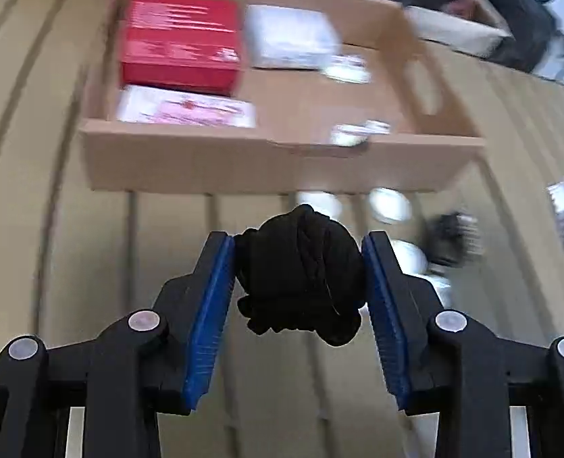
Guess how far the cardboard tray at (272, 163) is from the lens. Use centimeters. 28.7
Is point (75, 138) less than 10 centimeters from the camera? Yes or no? No
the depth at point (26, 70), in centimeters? 30.4
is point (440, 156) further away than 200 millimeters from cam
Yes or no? Yes
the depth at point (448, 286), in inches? 12.9
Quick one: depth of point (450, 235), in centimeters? 34.2
